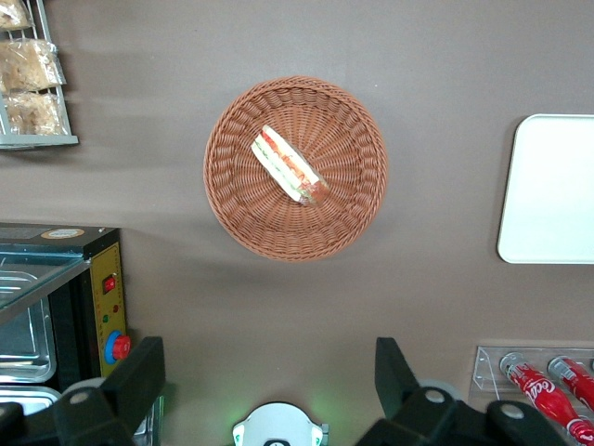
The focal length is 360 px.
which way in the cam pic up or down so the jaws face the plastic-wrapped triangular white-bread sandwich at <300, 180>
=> up
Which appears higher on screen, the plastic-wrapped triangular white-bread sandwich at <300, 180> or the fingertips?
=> the plastic-wrapped triangular white-bread sandwich at <300, 180>
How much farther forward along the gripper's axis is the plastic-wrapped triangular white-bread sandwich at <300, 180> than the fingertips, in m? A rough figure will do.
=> approx. 0.36 m
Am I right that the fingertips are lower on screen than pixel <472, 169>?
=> yes
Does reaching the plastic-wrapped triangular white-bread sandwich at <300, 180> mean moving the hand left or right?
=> right
